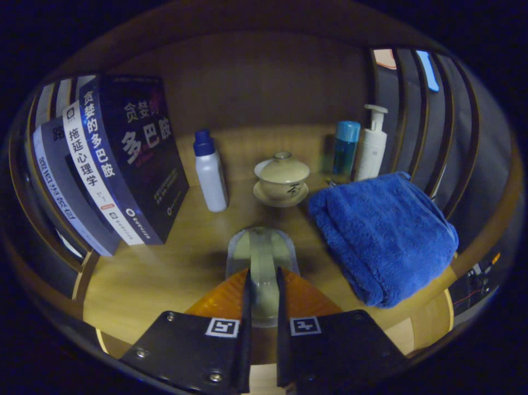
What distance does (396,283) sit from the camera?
10.1 cm

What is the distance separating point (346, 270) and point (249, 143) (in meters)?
0.265

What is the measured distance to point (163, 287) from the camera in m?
0.152

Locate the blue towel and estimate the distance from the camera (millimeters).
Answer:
(387, 236), 135 millimeters

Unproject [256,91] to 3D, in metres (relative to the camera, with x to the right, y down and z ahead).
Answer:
(-0.013, -0.200, 0.246)

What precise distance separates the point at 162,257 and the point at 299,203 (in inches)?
8.27

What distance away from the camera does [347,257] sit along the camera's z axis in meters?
0.150

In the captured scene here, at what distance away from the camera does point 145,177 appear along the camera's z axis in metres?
0.183

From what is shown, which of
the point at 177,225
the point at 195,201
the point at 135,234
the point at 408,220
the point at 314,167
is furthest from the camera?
the point at 314,167

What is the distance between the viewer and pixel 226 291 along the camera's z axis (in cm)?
10.0

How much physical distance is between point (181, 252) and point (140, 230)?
6.4cm

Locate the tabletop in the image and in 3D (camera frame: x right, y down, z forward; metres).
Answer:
[158, 274], at (-0.124, 0.102, 0.166)

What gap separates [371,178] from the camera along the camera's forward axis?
219 millimetres

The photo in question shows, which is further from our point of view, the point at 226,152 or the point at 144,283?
the point at 226,152

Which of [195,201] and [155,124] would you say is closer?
[155,124]

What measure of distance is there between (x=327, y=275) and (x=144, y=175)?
24.4 cm

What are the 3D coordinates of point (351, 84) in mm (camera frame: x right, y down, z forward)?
(167, -256, 250)

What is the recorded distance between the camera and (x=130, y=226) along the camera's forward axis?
0.181 m

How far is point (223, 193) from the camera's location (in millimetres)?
244
